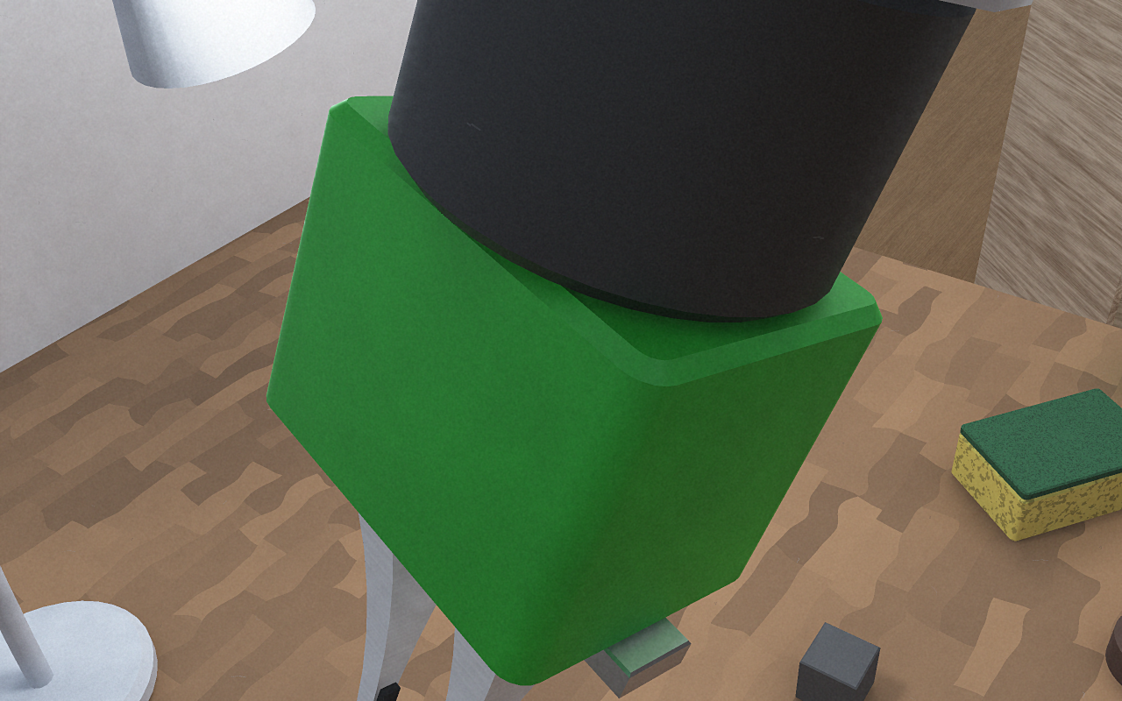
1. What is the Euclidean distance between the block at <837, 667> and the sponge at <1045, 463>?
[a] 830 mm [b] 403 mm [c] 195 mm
[c] 195 mm
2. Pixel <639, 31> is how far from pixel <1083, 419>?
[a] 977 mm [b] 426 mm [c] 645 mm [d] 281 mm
[c] 645 mm
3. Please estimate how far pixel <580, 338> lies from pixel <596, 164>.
22 mm
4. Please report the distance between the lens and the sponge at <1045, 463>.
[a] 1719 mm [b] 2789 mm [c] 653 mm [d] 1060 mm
[c] 653 mm
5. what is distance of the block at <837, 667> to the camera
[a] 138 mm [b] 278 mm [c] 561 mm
[c] 561 mm
